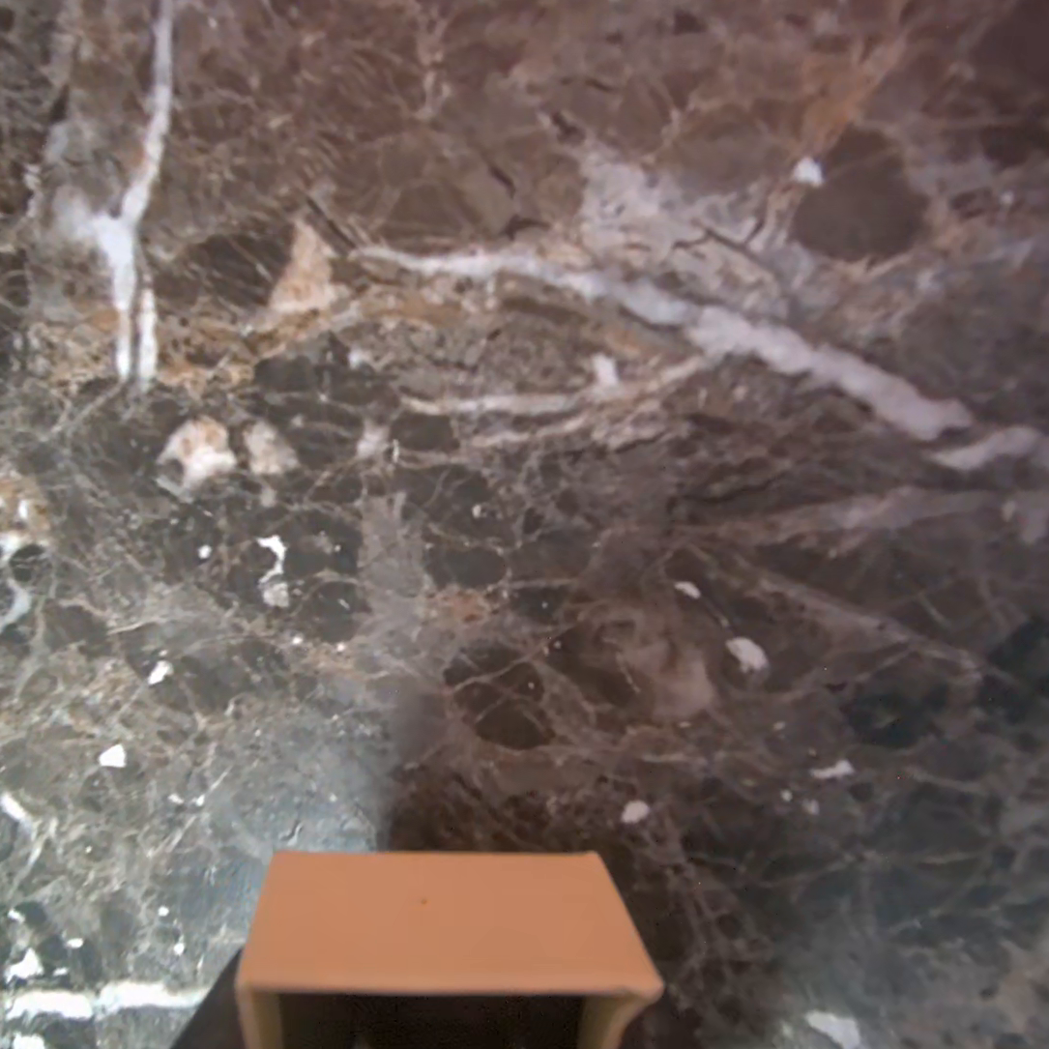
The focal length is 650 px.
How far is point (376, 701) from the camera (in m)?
0.116
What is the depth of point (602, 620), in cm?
10.4
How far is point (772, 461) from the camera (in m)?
0.096
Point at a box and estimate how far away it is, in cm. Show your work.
Location: (486, 943)
Endpoints: (237, 1005), (647, 1005)
Size in the image = 647 − 237 = 410 px
Physical size ≈ 4.7 cm
Depth = focal length × physical size ÷ size in the image = 650 × 4.7 ÷ 410 = 7.5 cm
